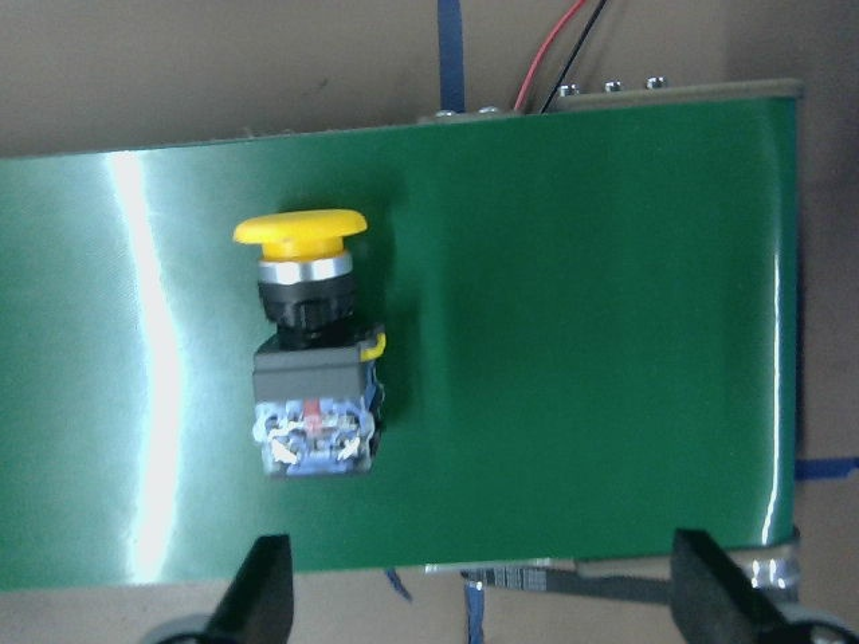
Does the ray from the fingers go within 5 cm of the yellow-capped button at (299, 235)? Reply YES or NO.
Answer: NO
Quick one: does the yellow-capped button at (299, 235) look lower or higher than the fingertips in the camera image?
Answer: higher
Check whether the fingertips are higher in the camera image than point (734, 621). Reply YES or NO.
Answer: YES
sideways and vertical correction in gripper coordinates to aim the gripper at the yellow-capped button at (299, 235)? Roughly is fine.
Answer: left by 0.05 m / up by 0.08 m
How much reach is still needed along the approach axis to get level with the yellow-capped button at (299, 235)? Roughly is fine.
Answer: 0.03 m
